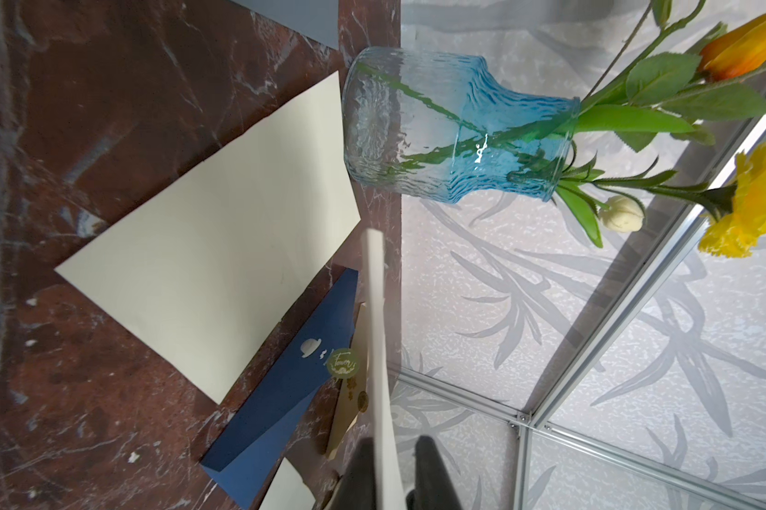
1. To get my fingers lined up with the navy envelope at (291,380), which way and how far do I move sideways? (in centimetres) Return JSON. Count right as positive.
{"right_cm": -9.1}
